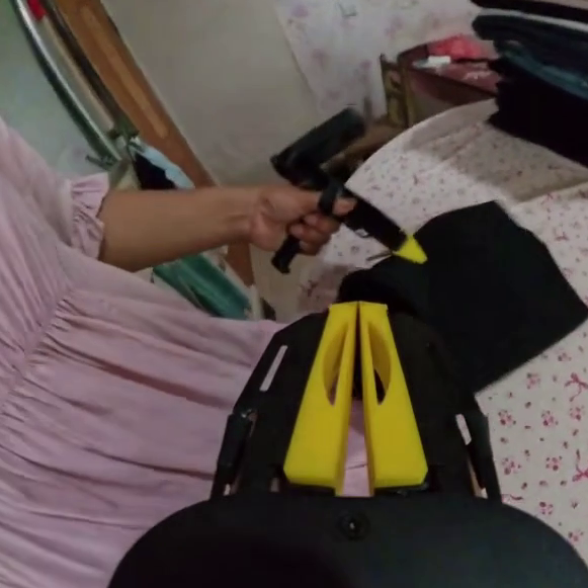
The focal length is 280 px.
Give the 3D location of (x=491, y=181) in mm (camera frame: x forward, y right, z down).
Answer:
(504, 426, -261)

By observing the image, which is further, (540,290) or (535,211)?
(535,211)

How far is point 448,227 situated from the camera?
1.504 feet

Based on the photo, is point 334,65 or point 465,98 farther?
point 334,65

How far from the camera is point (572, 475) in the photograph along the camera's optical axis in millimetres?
184

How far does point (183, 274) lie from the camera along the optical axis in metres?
0.914

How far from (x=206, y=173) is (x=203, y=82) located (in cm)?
74.0

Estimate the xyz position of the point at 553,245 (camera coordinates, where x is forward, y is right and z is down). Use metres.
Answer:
(0.359, 0.448, -0.095)

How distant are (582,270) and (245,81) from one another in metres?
2.304

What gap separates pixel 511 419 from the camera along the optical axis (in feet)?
0.867

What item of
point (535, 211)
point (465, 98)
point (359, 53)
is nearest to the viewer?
point (535, 211)

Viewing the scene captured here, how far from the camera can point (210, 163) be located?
7.334 feet

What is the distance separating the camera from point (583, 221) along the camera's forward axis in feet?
1.141

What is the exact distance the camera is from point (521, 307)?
32.3cm

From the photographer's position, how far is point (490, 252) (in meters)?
0.390

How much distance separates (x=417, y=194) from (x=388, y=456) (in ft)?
2.063

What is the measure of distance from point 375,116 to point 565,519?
8.534ft

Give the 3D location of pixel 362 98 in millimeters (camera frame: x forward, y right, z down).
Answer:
(1950, 483, -1582)

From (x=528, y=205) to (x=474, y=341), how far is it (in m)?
0.343

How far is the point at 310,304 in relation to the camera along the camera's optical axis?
523 mm

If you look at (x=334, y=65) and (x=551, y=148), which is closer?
(x=551, y=148)

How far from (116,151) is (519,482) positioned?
139.5 cm

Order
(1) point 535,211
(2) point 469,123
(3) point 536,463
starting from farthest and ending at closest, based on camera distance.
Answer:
(2) point 469,123, (1) point 535,211, (3) point 536,463
